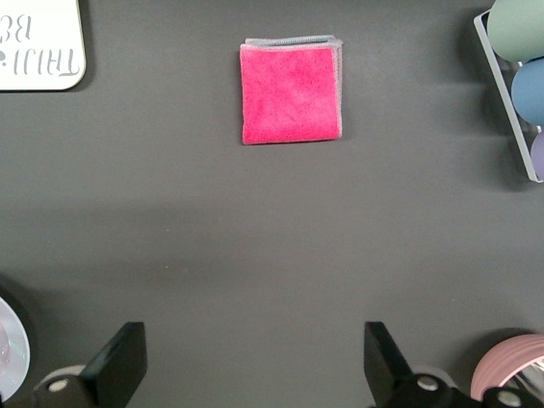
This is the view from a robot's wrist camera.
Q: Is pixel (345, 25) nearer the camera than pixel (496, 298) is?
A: yes
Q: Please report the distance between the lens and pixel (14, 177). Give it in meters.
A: 0.479 m
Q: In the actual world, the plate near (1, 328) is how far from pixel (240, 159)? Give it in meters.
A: 0.405 m
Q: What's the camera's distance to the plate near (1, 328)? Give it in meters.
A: 0.509 m
